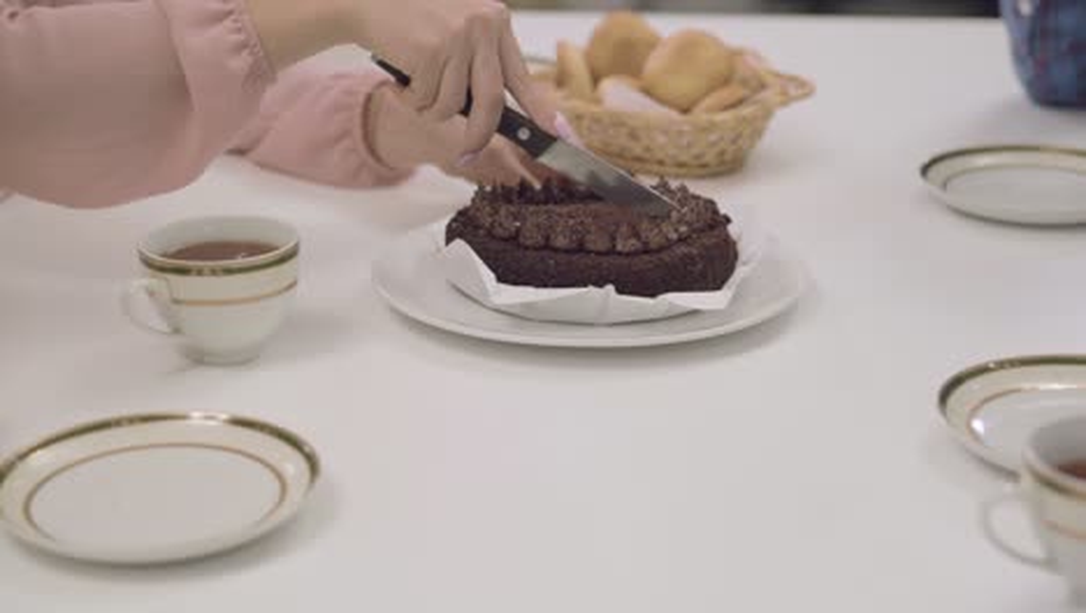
From this vantage point, how far off is the chocolate cake? Reply in plain English.
Answer: It's 4.9 feet away.
Could you work out the distance between the chocolate cake at (597,240) and the knife at (565,156)? Reply in plain English.
Answer: I get 0.3 feet.
For this photo, is the surface at (442,453) or the knife closer to the camera? Reply in plain English.
Answer: That's the surface at (442,453).
Can you tell how far the surface at (873,103) is from the camera? Reply in plain English.
Answer: I'd say 6.7 feet.
